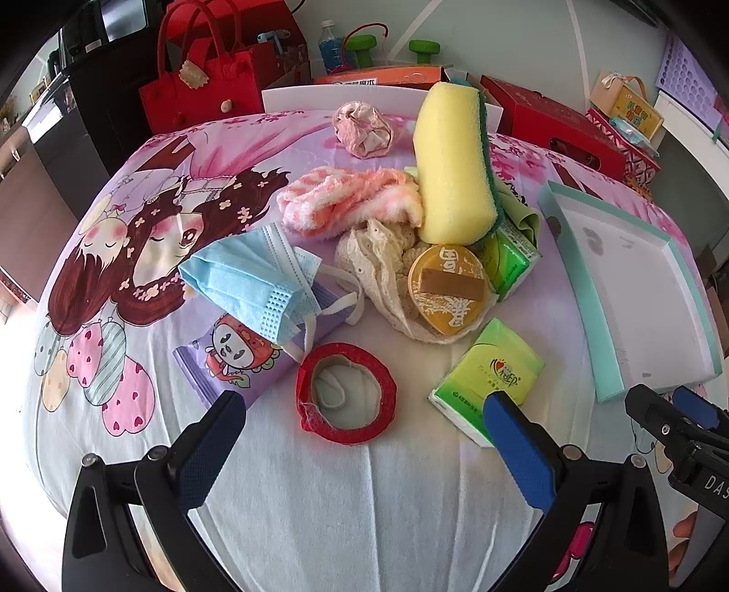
Suppose someone mistakenly exchanged the positions of the purple packet @ (251, 366) and the yellow-green sponge. Would the purple packet @ (251, 366) end up on the left or right of the yellow-green sponge from this camera's view? Answer: right
Someone directly behind the camera, looking where it looks, wants to face the blue face mask. Should they turn right or left? Answer: left
If a robot misplaced the yellow-green sponge onto the blue face mask's location, which direction in the image fixes it, left or right? Answer: right
